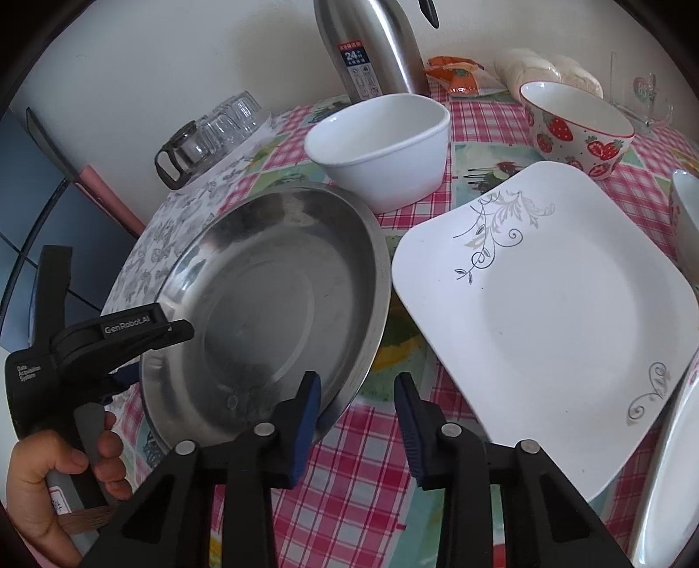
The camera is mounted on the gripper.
(1) Does point 386,171 appear deeper in the image than point 190,339? Return a boolean.
Solution: False
(2) What is the Euclidean distance between point 190,339 and point 179,438? Use inches. Digits only.
Solution: 3.4
(3) Please compare point 179,355 and point 453,354 and say which is nearer to the camera.
Solution: point 453,354
(4) depth of point 179,438
Use inches. Digits only.
Solution: 5.7
(5) Given point 273,400 and point 129,254, return the one farther from the camera.
Solution: point 129,254
